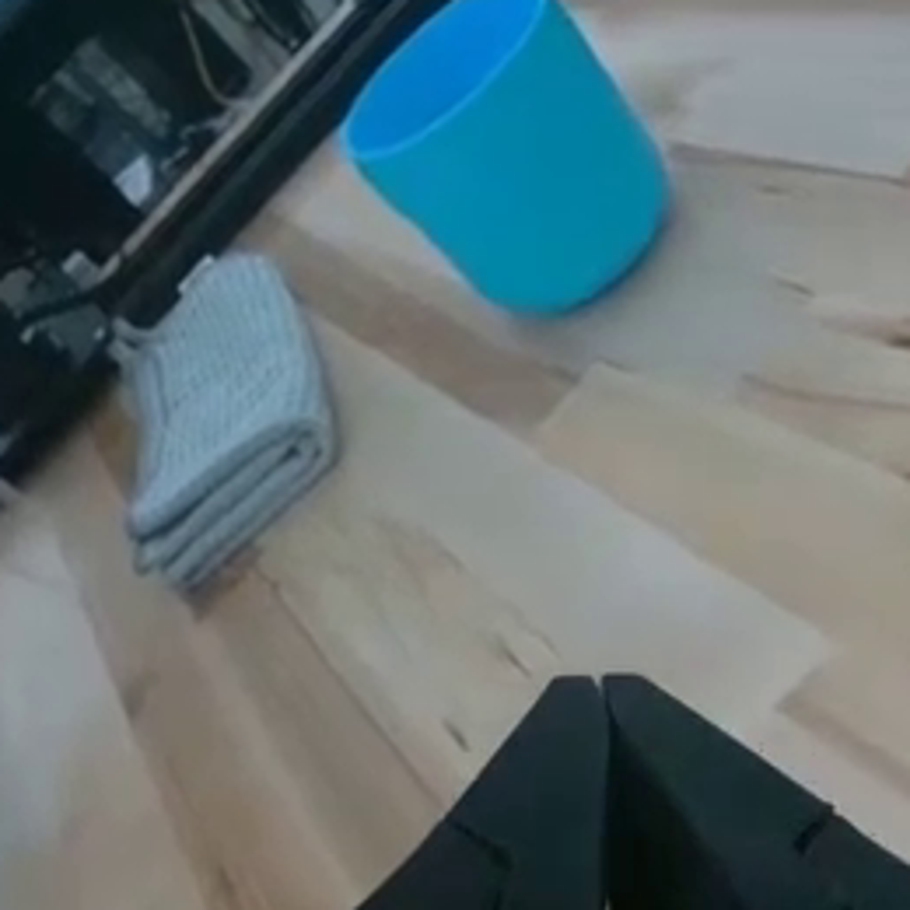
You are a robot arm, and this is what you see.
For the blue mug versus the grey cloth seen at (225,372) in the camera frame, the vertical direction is up.
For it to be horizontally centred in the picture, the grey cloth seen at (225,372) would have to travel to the right.
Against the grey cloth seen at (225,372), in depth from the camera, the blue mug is closer.
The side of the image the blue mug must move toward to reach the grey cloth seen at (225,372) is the left.
